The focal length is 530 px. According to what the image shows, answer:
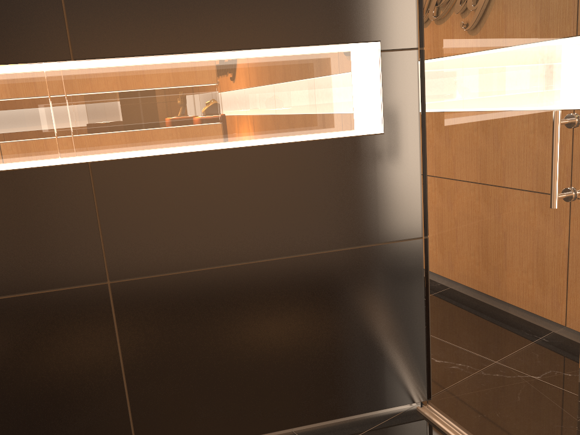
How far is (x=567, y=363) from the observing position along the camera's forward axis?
1.89 metres

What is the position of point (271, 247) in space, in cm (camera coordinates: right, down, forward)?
(-9, 14, 242)

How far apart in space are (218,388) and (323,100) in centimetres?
141

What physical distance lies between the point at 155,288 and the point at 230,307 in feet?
1.14

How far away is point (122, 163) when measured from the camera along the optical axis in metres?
2.20

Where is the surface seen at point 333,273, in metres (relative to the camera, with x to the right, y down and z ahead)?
(0.21, 0.27, 2.51)

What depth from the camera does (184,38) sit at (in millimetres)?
2162

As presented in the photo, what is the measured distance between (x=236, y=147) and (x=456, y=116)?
0.93 metres

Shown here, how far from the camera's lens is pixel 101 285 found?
228 cm

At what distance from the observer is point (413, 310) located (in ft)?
8.67

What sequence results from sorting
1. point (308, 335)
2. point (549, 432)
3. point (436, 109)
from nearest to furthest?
point (549, 432) → point (436, 109) → point (308, 335)

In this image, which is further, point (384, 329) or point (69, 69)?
point (384, 329)

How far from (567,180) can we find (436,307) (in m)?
0.98

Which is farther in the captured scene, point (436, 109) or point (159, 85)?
point (436, 109)

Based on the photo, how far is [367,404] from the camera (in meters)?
2.69

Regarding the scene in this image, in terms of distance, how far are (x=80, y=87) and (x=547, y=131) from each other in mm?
1750

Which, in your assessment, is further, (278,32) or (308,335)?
(308,335)

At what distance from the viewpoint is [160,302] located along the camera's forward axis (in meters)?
2.35

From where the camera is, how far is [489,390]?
7.54 feet

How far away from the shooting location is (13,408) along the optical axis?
2300mm

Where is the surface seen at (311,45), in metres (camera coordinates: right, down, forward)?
(0.09, -0.74, 2.28)

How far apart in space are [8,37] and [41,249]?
0.83 metres

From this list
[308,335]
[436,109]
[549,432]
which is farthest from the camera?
[308,335]
